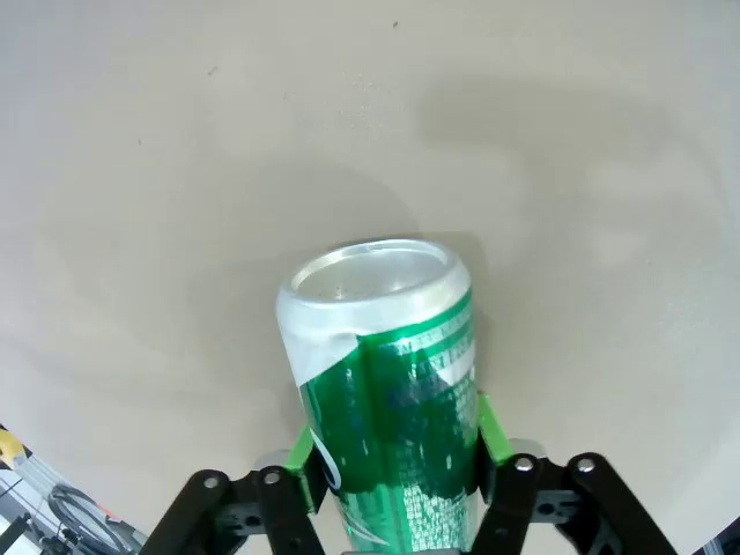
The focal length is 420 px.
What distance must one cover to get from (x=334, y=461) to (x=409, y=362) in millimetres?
38

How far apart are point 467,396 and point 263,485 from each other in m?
0.06

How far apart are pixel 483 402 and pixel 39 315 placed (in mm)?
235

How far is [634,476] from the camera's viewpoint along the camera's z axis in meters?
0.16

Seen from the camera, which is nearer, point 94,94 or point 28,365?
point 94,94

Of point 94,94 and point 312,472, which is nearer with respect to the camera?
point 312,472

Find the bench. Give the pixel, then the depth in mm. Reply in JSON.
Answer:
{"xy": [174, 139], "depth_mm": 135}

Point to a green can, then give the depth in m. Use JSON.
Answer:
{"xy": [382, 347], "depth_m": 0.093}

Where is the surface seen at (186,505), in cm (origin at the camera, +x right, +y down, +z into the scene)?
(-4.7, 5.6, 9.0)

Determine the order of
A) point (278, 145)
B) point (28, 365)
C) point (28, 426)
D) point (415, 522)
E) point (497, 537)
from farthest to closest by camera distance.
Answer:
point (28, 426) → point (28, 365) → point (278, 145) → point (415, 522) → point (497, 537)

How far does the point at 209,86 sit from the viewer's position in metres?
0.13

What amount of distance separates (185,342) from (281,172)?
0.09m

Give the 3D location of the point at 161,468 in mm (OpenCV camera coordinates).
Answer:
(-127, 110, 217)

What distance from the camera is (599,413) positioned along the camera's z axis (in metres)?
0.15

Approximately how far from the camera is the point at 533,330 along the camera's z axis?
142 mm

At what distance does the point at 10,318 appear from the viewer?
195 mm

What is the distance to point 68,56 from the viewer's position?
0.412 feet

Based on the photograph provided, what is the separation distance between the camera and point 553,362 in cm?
14.6

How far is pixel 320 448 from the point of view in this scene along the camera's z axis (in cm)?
11.0
